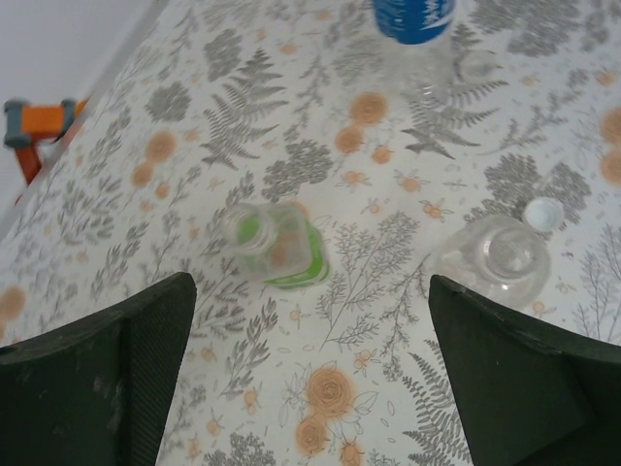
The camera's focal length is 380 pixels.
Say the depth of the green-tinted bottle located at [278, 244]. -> I'd say 261 millimetres.
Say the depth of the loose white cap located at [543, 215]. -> I'd say 337 millimetres.
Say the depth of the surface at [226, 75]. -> I'd say 464 millimetres.
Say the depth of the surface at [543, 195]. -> I'd say 349 millimetres.
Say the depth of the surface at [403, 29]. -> I'd say 299 millimetres.
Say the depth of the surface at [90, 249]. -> I'd say 452 millimetres.
